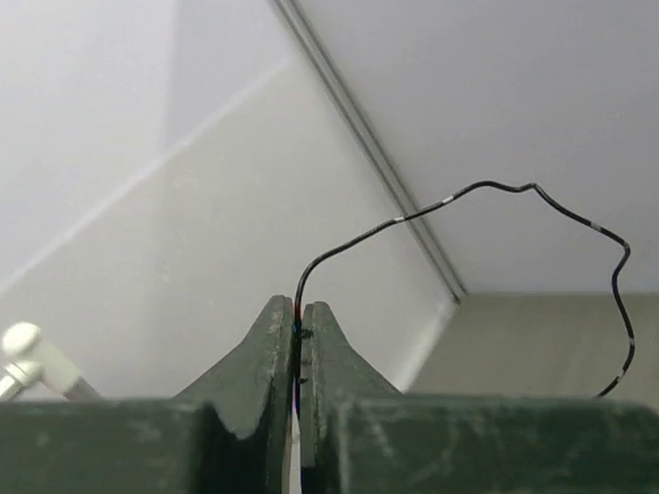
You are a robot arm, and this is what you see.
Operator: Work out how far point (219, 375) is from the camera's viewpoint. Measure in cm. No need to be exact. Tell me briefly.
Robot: Measured from the camera, point (219, 375) is 9 cm away.
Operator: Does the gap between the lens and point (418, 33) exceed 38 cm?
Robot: Yes
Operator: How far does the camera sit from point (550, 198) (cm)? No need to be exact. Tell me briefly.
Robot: Point (550, 198) lies at roughly 89 cm from the camera.
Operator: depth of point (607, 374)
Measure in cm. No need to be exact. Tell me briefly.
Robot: The range from the camera to point (607, 374) is 83 cm.
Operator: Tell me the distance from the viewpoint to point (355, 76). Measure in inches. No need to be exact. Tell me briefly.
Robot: The range from the camera to point (355, 76) is 37 in.
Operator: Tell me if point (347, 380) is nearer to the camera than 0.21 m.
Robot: Yes
